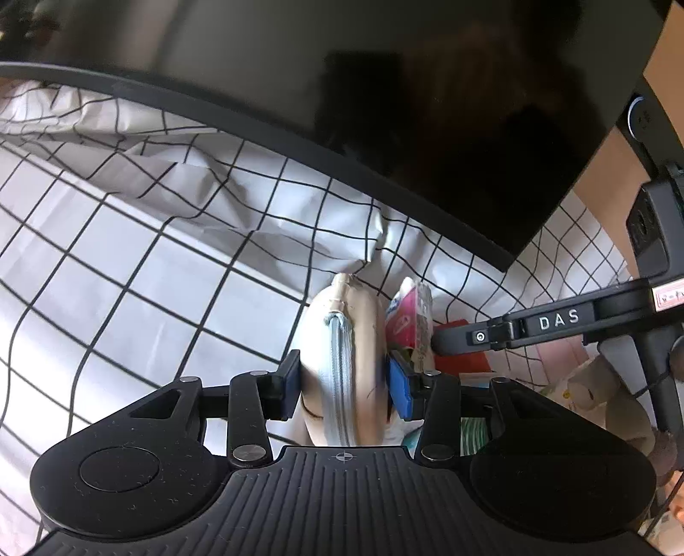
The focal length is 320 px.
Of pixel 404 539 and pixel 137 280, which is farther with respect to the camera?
pixel 137 280

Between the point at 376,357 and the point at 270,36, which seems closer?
the point at 376,357

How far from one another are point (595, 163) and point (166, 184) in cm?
47.4

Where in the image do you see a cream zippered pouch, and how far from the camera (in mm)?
(342, 354), 125 mm

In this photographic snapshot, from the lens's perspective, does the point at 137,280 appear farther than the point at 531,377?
No

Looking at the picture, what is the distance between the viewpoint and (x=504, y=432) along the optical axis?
0.206 feet

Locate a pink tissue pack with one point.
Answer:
(408, 317)

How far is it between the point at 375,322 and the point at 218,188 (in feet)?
0.513

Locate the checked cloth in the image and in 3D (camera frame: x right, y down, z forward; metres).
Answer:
[128, 277], at (-0.103, -0.002, 0.125)

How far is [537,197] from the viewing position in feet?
0.714

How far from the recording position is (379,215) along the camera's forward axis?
0.930ft

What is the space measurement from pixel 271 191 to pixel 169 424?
22.4 centimetres

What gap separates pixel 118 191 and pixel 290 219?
139mm

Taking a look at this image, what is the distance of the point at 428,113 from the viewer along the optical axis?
0.187 metres

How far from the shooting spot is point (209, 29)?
0.485 feet

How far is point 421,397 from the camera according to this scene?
0.101 meters

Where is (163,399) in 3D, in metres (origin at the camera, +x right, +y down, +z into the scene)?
(-0.053, 0.033, 0.076)

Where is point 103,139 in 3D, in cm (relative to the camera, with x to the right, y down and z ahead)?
(-17.2, -10.1, 15.9)

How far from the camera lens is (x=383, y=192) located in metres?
0.229

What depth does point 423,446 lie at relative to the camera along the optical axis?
62 millimetres
